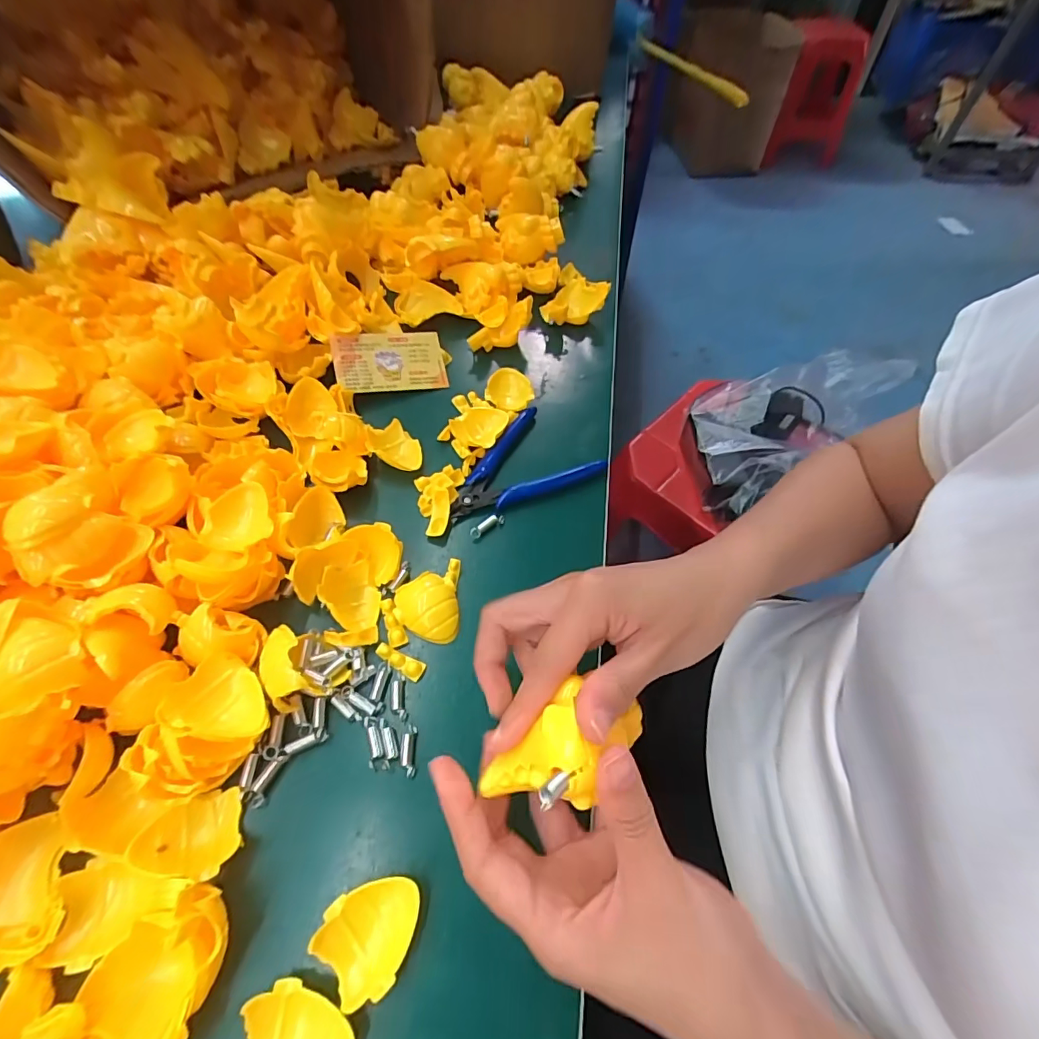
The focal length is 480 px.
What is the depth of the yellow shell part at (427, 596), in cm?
30.2
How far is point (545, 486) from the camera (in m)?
0.362
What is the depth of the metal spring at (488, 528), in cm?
33.8
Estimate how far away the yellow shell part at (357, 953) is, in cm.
21.5
